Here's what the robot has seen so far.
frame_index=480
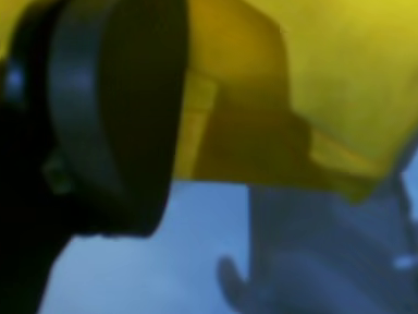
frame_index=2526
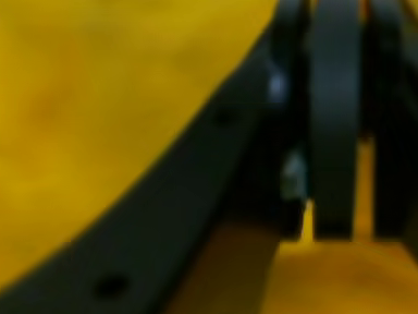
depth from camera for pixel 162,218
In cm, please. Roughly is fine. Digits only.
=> 7
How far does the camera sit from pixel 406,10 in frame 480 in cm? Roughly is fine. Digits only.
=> 9
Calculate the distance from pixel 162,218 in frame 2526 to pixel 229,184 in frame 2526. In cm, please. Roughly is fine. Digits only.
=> 1
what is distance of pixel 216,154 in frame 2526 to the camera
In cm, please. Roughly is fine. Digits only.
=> 8
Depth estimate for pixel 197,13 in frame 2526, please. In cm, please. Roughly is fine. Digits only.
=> 16
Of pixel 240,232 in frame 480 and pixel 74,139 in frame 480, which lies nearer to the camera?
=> pixel 74,139 in frame 480
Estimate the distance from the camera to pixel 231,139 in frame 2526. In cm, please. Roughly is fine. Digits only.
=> 8
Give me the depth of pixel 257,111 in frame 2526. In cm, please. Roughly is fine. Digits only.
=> 9
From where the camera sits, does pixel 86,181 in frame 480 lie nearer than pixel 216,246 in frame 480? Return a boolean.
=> True
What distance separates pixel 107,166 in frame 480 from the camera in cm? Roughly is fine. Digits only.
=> 8
